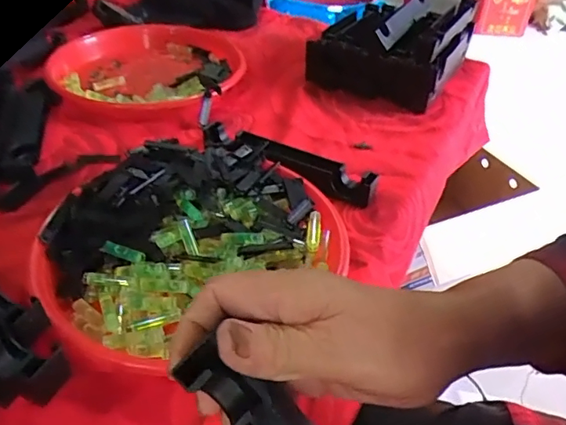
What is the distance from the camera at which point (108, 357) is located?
0.35 meters

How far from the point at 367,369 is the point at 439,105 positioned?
542 mm

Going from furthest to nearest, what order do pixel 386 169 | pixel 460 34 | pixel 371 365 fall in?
pixel 460 34, pixel 386 169, pixel 371 365

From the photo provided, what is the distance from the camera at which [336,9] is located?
149.0cm

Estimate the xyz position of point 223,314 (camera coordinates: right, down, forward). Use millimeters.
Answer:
(-29, 49, 255)

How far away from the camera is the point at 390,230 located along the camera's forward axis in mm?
503

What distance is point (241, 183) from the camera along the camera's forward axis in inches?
18.83

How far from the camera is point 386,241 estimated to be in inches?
19.32

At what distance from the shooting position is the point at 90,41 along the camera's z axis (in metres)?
0.72

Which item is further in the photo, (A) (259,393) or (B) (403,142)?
(B) (403,142)

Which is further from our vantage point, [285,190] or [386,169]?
[386,169]

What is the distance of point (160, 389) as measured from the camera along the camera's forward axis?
0.35 m

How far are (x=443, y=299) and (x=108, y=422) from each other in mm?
233

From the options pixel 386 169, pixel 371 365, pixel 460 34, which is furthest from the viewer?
pixel 460 34

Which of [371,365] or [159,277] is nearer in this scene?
[371,365]

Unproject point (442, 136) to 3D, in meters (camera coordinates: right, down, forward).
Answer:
(0.197, -0.094, 0.652)

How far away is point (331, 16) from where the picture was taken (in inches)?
57.79

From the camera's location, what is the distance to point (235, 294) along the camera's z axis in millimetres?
252

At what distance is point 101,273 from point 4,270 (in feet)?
0.30

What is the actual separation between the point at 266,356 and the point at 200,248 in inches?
8.96

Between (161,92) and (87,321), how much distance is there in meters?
0.34

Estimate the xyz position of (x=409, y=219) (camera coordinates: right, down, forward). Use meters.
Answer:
(0.127, 0.007, 0.530)

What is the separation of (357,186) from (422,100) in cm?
23.3
